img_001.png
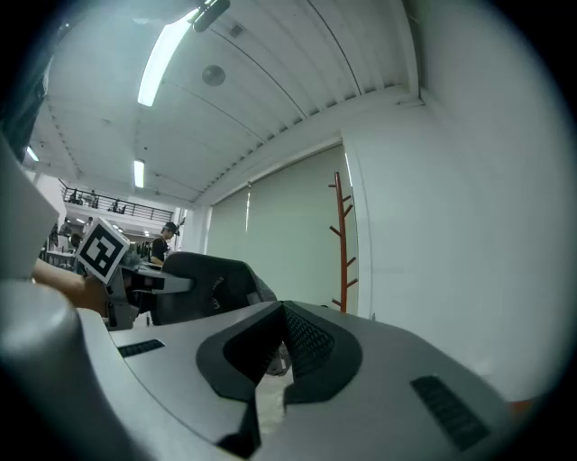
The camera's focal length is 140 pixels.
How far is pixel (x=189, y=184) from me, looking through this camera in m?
about 2.65 m
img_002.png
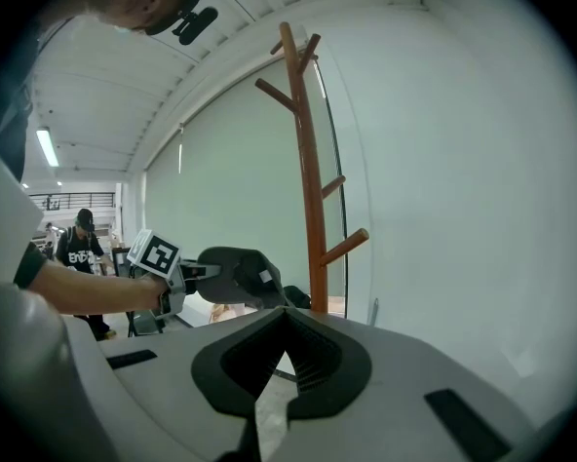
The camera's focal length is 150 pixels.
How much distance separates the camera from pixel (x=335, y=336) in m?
about 0.06 m
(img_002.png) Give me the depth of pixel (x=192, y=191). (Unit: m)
about 1.32 m
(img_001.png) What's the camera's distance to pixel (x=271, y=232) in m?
about 1.85 m
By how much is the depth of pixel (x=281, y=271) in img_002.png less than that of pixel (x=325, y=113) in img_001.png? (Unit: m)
0.32 m
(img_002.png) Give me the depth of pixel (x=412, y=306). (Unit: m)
about 0.47 m
